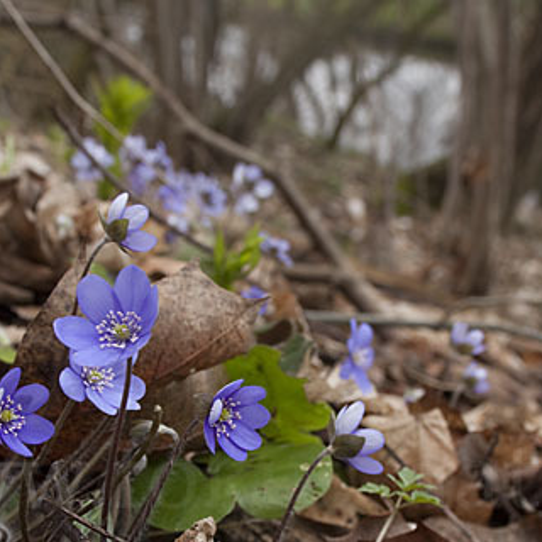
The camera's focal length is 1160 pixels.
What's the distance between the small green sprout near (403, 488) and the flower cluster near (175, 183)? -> 0.232 m
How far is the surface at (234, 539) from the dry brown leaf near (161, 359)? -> 0.065 m
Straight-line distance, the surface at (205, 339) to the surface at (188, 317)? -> 0.008 m
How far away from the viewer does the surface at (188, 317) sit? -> 0.316 m
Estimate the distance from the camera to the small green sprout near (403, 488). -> 0.327 m
